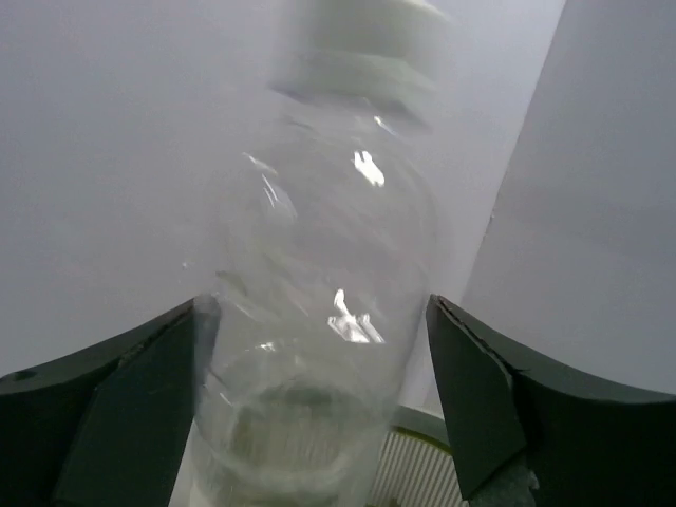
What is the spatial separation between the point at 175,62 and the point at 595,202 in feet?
1.598

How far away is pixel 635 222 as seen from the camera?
438 mm

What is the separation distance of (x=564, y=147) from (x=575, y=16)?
6.71 inches

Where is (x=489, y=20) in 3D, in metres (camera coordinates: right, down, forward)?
(0.191, -0.302, 0.516)

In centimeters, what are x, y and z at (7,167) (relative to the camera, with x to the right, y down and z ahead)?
(-31.1, -8.7, 38.5)

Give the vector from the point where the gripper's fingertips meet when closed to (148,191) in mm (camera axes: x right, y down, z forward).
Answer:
(-195, -89, 286)

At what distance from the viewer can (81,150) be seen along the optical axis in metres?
0.403

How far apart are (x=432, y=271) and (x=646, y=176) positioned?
0.278m

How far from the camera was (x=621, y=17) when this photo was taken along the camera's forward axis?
47.3cm

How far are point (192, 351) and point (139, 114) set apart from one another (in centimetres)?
36.5

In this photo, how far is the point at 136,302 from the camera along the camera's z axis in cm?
46.1

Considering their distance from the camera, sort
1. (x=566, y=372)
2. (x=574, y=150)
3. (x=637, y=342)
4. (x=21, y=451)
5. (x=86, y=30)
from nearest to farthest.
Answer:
(x=21, y=451), (x=566, y=372), (x=86, y=30), (x=637, y=342), (x=574, y=150)

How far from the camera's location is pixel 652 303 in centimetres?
41.4

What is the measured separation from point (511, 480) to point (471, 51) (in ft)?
1.812

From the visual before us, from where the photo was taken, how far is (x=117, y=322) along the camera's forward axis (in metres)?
0.459

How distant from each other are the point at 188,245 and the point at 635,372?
0.493 metres

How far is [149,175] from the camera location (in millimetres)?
432

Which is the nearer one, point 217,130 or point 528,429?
point 528,429

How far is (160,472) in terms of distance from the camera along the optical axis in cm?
10.7

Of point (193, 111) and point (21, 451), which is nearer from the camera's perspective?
point (21, 451)

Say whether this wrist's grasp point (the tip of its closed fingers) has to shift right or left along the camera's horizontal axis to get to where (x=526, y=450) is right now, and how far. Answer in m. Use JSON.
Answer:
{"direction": "right", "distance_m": 0.041}

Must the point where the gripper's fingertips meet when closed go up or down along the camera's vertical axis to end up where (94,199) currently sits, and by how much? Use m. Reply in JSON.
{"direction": "up", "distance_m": 0.078}

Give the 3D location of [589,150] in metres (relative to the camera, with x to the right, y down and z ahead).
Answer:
(0.301, -0.131, 0.490)

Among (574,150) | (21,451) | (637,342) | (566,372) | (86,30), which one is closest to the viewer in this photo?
(21,451)

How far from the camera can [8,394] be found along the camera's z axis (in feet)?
0.200

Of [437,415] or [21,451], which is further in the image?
[437,415]

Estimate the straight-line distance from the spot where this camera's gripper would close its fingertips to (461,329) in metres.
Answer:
0.053
